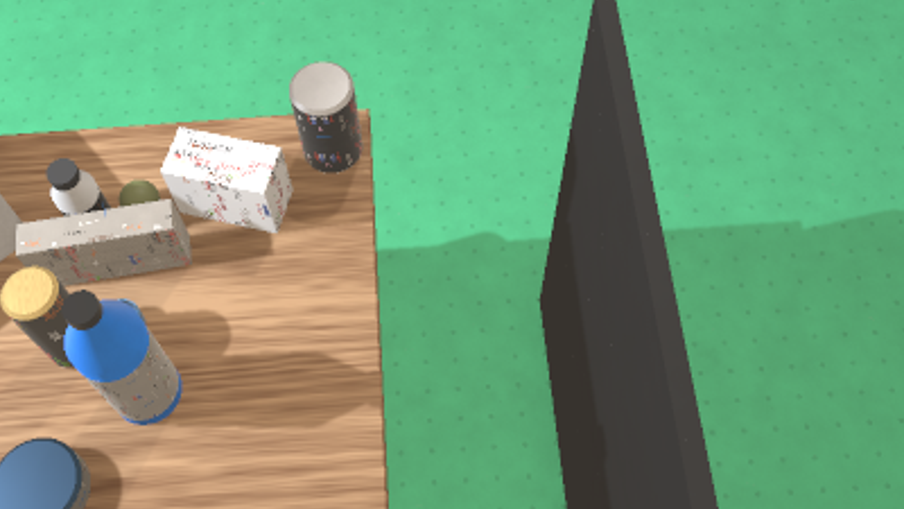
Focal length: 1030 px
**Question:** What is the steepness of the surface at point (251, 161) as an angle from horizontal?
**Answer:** around 0°

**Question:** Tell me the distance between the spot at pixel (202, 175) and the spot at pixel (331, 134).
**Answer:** around 13.6 centimeters

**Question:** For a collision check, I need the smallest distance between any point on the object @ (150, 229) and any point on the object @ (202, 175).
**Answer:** around 2.3 centimeters

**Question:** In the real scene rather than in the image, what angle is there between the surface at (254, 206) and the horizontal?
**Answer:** around 90°

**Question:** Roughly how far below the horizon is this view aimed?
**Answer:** around 64°

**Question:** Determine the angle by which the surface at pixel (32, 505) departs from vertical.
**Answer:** around 90°

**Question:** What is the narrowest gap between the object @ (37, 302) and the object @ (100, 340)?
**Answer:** around 3.4 centimeters

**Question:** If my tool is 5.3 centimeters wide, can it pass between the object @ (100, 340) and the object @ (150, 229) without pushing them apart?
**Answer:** yes

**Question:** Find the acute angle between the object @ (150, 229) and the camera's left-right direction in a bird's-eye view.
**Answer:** around 11°

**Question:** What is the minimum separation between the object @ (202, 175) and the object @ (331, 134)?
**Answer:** around 3.3 centimeters

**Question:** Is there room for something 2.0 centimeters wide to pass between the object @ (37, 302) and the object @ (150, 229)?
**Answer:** yes

